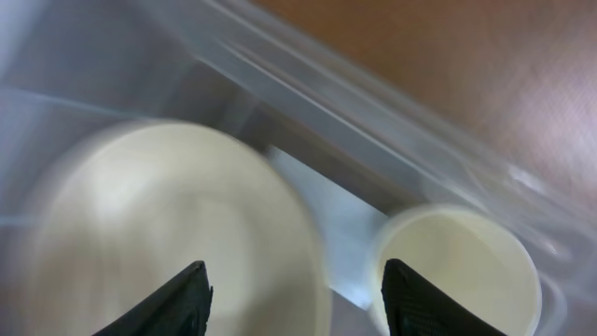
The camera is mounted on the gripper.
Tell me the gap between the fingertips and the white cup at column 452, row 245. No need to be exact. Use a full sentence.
The distance from the fingertips to the white cup at column 452, row 245 is 18 cm.
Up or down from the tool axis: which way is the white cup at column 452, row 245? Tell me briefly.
You'd move down.
